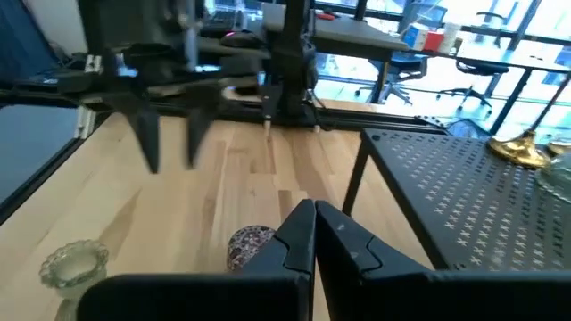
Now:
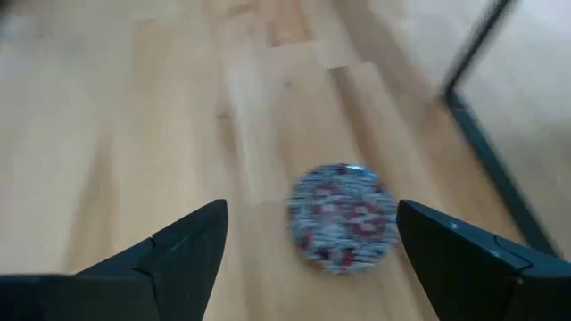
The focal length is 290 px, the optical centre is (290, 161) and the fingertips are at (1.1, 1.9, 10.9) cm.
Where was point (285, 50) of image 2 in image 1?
[257, 175]
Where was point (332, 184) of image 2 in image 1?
[257, 233]
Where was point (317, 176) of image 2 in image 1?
[251, 228]
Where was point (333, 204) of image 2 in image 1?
[254, 241]
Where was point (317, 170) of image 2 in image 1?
[252, 226]
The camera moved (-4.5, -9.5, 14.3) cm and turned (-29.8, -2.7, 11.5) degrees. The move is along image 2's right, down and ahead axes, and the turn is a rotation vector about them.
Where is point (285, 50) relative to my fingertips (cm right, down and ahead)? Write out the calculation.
Match in image 1: (257, 175)
Lens distortion: small
Without the rotation = (257, 175) rotated by (29.8, 2.7, -11.5) degrees = (255, 21)
Parallax in x = 255 - 285 = -30 px
Pixels from centre = 255 - 290 = -35 px
Depth = (focal length * move right - pixels from centre * move ahead) / parallax = (290 * (-4.5) - (-35) * 14.3) / (-30) = (-1305 - (-500.5)) / (-30) = -804.5 / (-30) = 26.8 cm
Right of the camera = (x - centre x) * depth / focal length = (285 - 290) * 26.8 / 290 = -0.5 cm
Down from the camera = (y - centre y) * depth / focal length = (50 - 161) * 26.8 / 290 = -10.3 cm
Offset = (right, down, depth) - fingertips = (-0.5, -10.3, 26.8) - (1.1, 1.9, 10.9) = (-1.6, -12.2, 15.9) cm
Is that point where the fingertips would close? no
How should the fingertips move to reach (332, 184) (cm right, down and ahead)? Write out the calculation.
Match in image 1: (257, 233)
Lens distortion: small
Without the rotation = (257, 233) rotated by (29.8, 2.7, -11.5) degrees = (270, 84)
Parallax in y = 84 - 184 = -100 px
Pixels from centre = 84 - 161 = -77 px
Depth = (focal length * move down - pixels from centre * move ahead) / parallax = (290 * (-9.5) - (-77) * 14.3) / (-100) = (-2755 - (-1101.1)) / (-100) = -1653.9 / (-100) = 16.5 cm
Right of the camera = (x - centre x) * depth / focal length = (332 - 290) * 16.5 / 290 = 2.4 cm
Down from the camera = (y - centre y) * depth / focal length = (184 - 161) * 16.5 / 290 = 1.3 cm
Offset = (right, down, depth) - fingertips = (2.4, 1.3, 16.5) - (1.1, 1.9, 10.9) = (1.3, -0.6, 5.6) cm
Is that point where the fingertips would close? no
